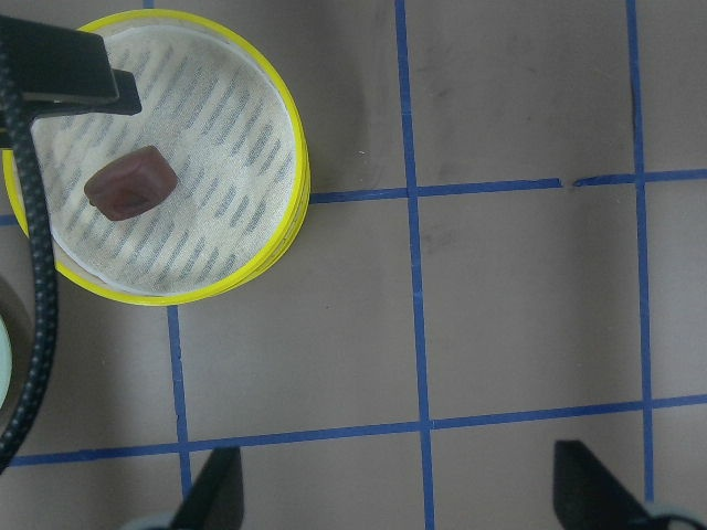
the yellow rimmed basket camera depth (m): 0.379
